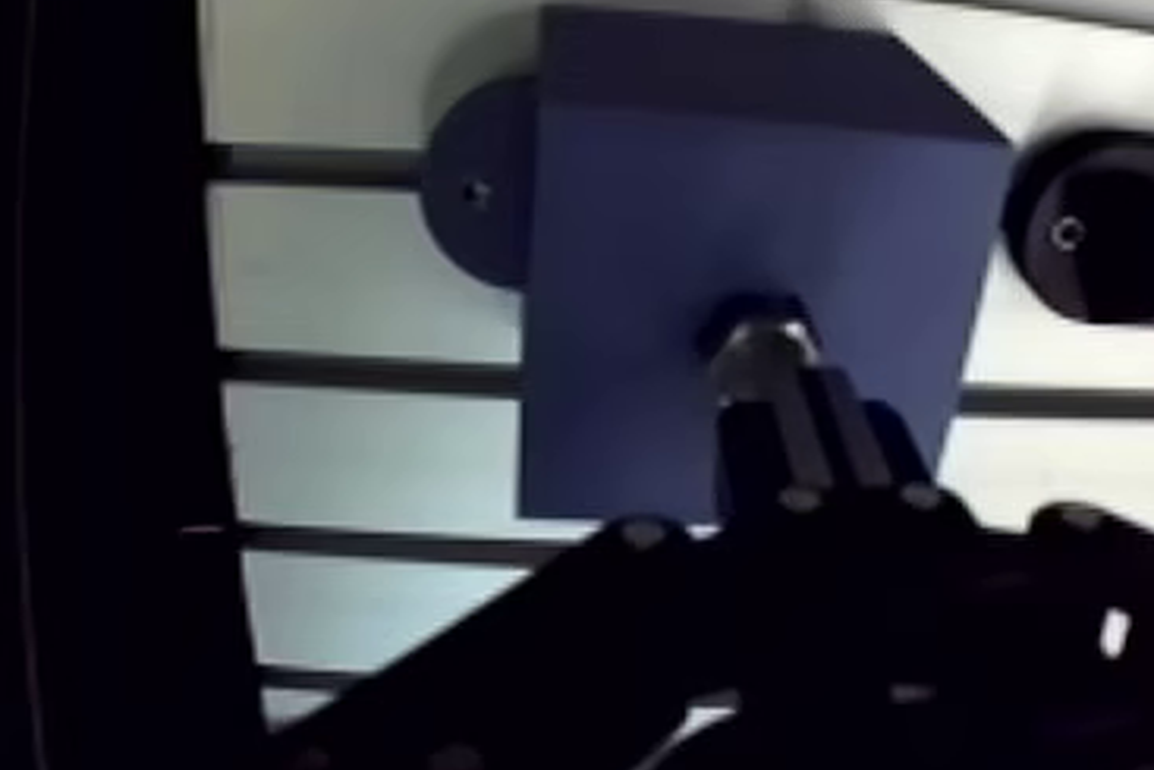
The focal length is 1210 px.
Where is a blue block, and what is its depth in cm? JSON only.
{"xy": [762, 158], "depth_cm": 18.0}
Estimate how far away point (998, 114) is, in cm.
25.2
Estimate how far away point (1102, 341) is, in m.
0.279
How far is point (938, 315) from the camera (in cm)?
19.3
